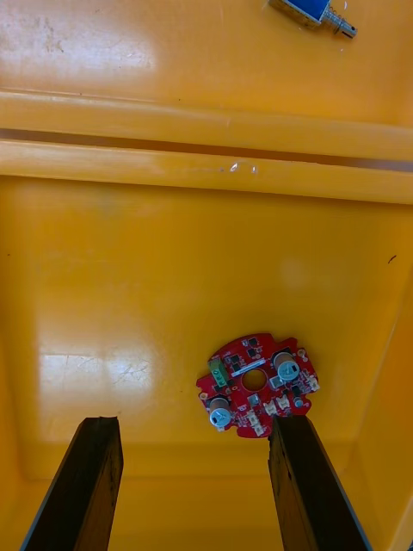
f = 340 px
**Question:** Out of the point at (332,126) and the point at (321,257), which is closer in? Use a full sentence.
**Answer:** In the depth comparison of the point at (332,126) and the point at (321,257), the closer one is the point at (332,126).

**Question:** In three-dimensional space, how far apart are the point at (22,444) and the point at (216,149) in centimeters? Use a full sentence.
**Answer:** As the crow flies, the point at (22,444) to the point at (216,149) is 28.8 cm.

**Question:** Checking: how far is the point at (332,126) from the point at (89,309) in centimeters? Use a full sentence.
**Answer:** The Euclidean distance from the point at (332,126) to the point at (89,309) measures 19.0 cm.

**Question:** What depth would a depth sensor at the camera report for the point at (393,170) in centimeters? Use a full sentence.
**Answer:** From the lens, the point at (393,170) is about 15.8 cm away.

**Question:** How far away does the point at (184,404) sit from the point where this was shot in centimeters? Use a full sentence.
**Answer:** Relative to the camera, the point at (184,404) sits at a depth of 27.8 cm.

